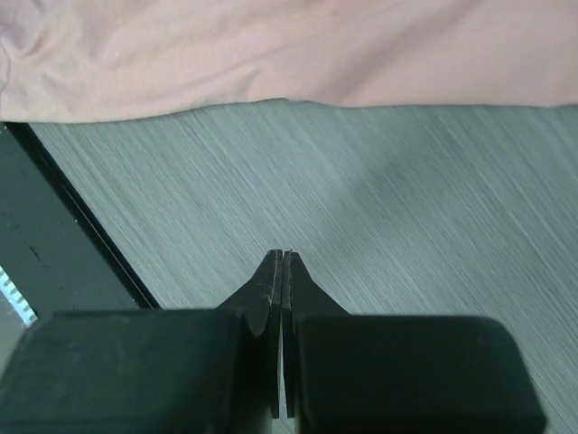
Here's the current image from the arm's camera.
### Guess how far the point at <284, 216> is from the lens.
Estimated at 282mm.

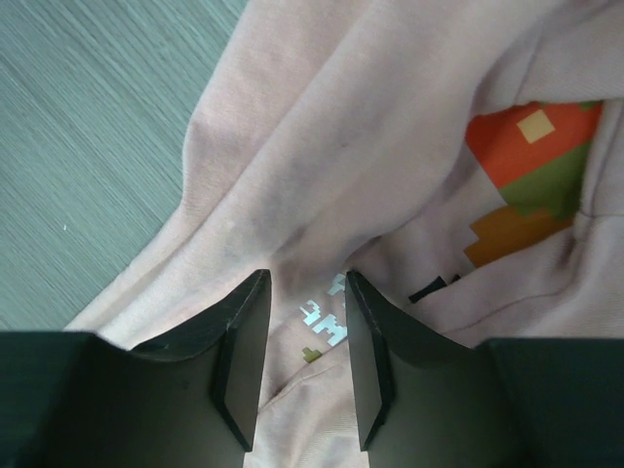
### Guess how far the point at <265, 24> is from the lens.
Estimated at 117mm.

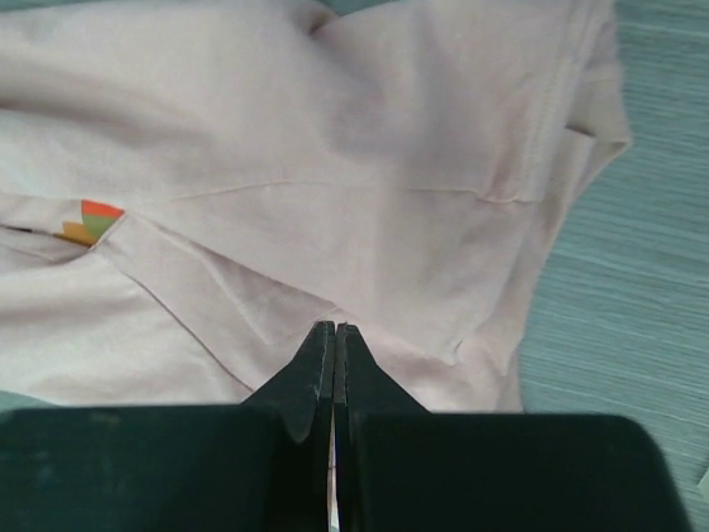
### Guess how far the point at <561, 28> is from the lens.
Estimated at 165mm.

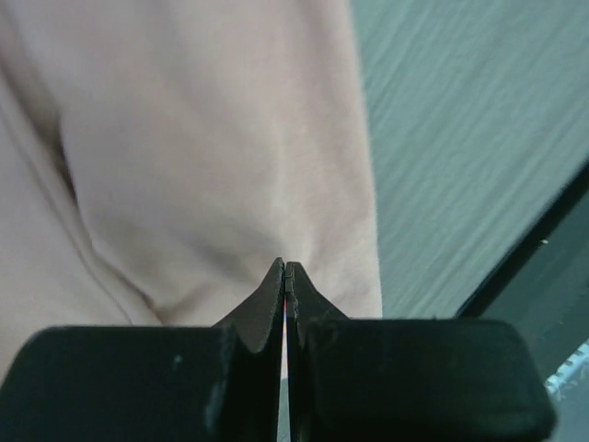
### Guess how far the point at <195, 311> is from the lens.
Estimated at 173mm.

